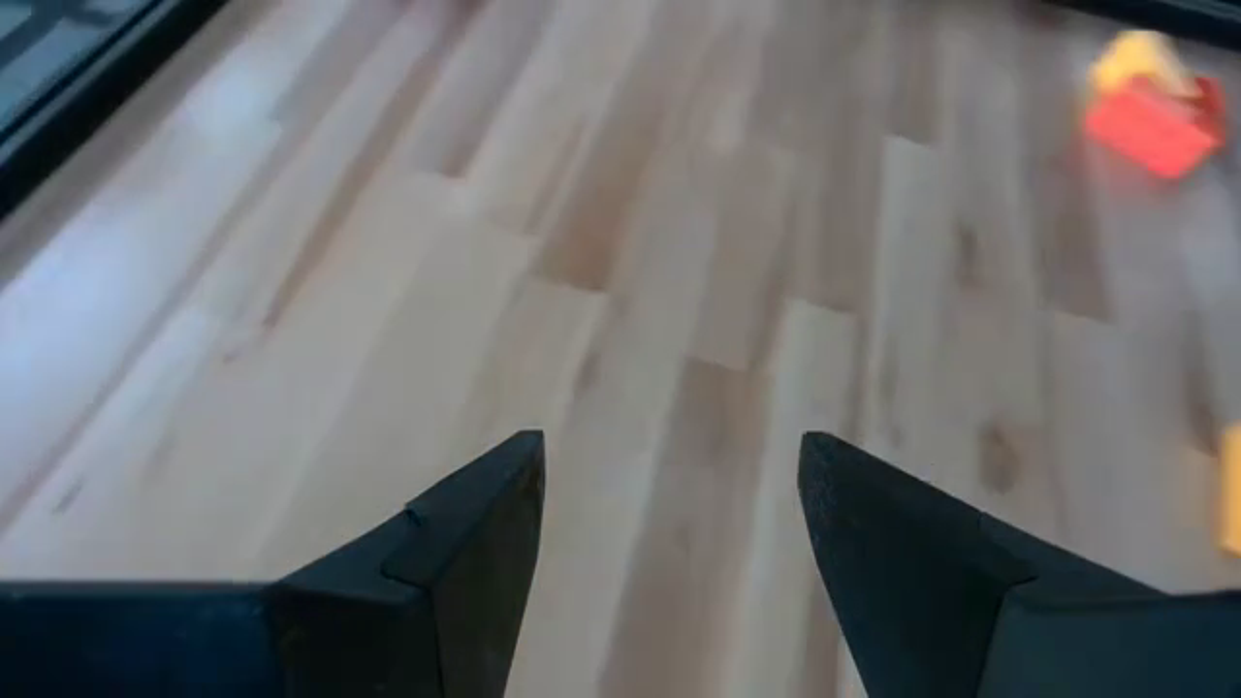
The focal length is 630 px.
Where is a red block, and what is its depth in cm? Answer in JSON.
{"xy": [1166, 128], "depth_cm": 39.2}
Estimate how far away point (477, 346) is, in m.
0.288
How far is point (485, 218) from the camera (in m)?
0.323
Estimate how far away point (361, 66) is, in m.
0.367
